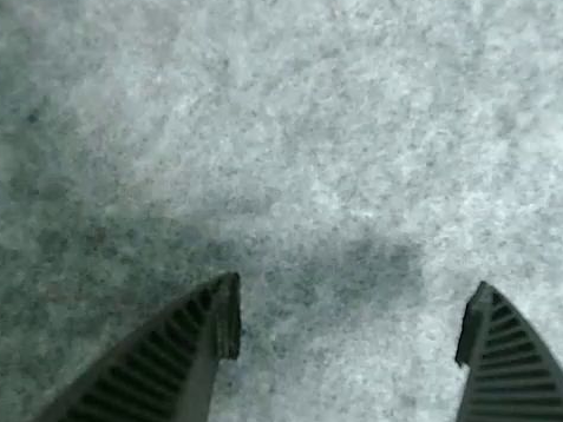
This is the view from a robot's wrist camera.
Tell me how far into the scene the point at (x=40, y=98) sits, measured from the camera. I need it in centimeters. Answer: It's roughly 13.9 centimeters from the lens.
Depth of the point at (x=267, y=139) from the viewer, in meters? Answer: 0.141 meters or so.
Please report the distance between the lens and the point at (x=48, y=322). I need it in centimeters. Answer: 13.4 centimeters from the camera.
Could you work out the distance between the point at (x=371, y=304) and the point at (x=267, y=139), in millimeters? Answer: About 51 millimeters.
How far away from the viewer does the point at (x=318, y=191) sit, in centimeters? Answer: It's about 14.0 centimeters away.
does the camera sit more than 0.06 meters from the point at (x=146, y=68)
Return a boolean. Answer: True
